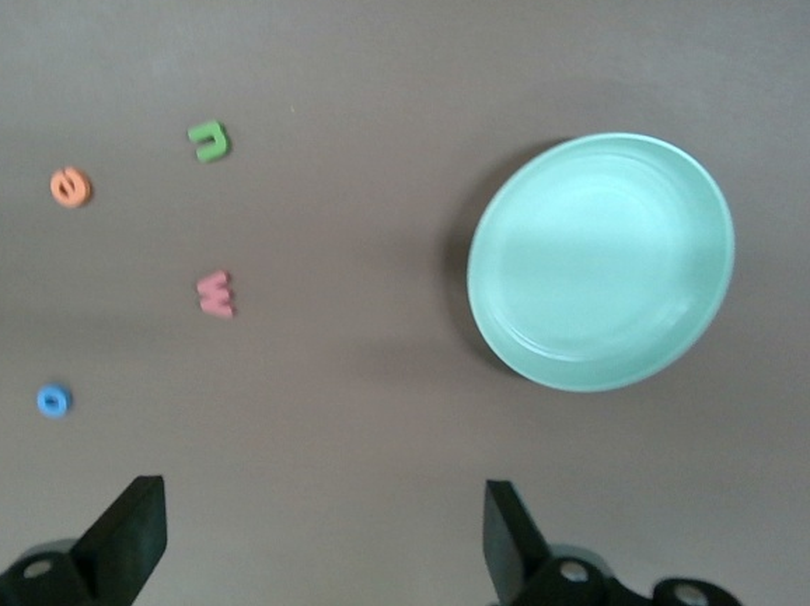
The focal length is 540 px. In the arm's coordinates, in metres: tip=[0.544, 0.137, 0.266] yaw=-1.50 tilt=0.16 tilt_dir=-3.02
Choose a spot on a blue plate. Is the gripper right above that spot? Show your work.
Blue plate: at (603, 249)
Where the gripper would land: (344, 276)
Offset right in the image ≈ 0.202 m
Offset up in the image ≈ 0.020 m
Image right, in the arm's axes = (cos(yaw), sin(yaw)) = (cos(-1.50), sin(-1.50)) = (0.071, -0.997)
Image up, in the arm's axes = (-sin(yaw), cos(yaw)) = (0.997, 0.071)
Move = offset right * image right + offset up * image up = 0.202 * (0.071, -0.997) + 0.020 * (0.997, 0.071) = (0.034, -0.200) m
New position = tip + move = (0.544, 0.137) + (0.034, -0.200) = (0.578, -0.063) m
Distance to move = sqrt(0.034^2 + (-0.200)^2) = 0.203 m
Lined up (within 0.02 m)? 0.203 >= 0.02, so no
